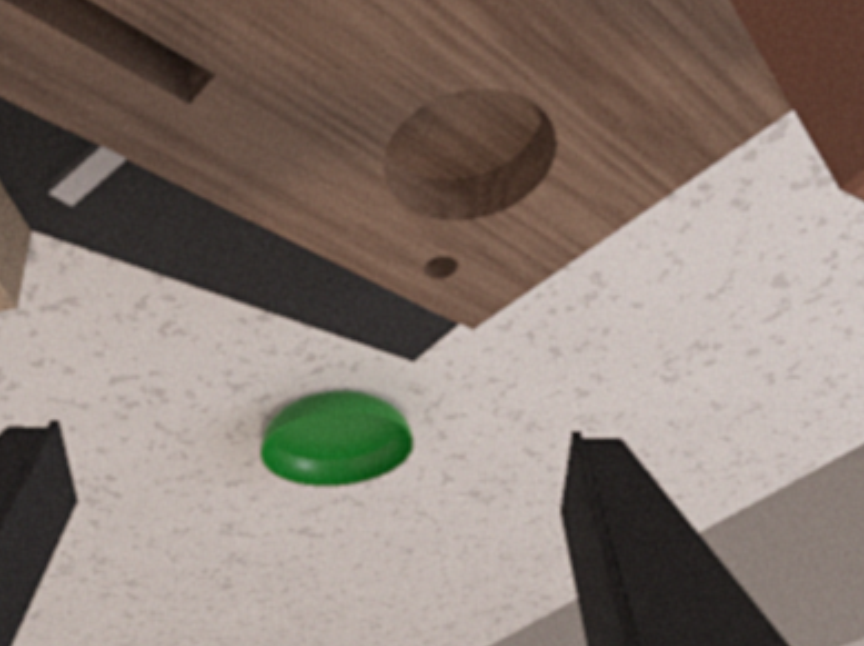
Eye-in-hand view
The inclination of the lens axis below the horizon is 36 degrees.
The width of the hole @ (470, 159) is 52 millimeters.
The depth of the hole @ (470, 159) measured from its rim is 19 millimeters.
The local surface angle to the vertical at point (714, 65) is 90 degrees.
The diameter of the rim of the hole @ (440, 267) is 12 millimeters.
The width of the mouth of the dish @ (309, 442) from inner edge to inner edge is 77 millimeters.
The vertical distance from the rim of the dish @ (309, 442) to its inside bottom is 13 millimeters.
